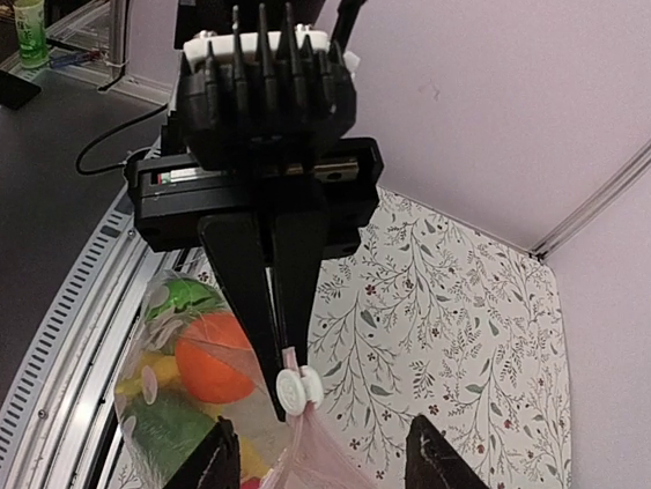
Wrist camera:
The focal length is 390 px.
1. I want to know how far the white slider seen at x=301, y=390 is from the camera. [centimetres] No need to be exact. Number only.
12
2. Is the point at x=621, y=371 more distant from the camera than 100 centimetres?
No.
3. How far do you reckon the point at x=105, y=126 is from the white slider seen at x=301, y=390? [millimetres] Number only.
655
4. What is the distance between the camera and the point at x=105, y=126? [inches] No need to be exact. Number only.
23
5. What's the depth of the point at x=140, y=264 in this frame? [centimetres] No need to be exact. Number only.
49
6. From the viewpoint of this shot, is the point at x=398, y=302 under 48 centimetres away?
No.
